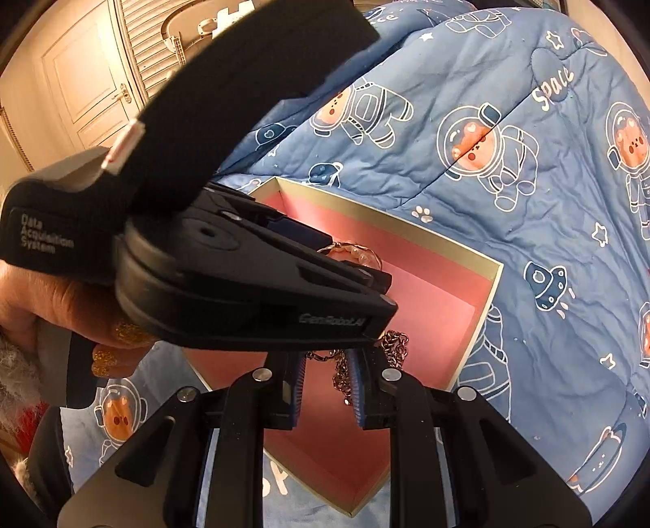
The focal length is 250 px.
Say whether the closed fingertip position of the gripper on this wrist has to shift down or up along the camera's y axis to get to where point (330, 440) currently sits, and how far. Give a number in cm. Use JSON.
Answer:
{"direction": "down", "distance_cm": 6.7}

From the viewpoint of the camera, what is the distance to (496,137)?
16.3cm

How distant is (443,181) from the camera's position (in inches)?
8.19

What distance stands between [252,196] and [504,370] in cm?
23.8

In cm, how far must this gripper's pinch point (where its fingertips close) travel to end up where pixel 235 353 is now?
7.8

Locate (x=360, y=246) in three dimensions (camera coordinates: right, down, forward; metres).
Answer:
(0.029, -0.013, 0.200)

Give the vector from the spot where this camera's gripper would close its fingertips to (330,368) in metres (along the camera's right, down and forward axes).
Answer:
(0.002, 0.031, 0.019)

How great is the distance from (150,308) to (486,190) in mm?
242

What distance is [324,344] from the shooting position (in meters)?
0.070

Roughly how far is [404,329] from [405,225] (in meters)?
0.069

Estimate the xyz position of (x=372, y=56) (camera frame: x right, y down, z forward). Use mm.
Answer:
(59, -253, 226)

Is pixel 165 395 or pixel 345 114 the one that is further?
pixel 345 114

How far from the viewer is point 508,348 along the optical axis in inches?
5.02

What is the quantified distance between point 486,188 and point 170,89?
0.769 ft

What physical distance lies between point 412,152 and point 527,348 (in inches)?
7.66

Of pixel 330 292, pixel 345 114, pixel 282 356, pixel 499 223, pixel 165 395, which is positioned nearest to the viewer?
pixel 330 292

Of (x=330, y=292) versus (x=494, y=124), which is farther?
(x=494, y=124)

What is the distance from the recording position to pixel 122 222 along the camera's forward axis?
37mm

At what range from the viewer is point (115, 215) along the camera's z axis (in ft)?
0.116

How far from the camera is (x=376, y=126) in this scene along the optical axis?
21.2 centimetres

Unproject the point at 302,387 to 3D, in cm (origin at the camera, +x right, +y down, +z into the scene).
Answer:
(-0.8, 4.6, 8.3)

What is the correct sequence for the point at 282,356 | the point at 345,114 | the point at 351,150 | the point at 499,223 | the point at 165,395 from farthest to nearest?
the point at 351,150, the point at 345,114, the point at 499,223, the point at 165,395, the point at 282,356

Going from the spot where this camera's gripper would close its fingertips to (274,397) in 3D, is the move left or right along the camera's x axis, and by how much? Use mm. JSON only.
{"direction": "left", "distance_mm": 18}

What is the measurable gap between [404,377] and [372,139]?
8.49 inches

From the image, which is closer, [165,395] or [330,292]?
[330,292]

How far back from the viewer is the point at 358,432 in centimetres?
11.9

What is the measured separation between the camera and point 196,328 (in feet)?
0.144
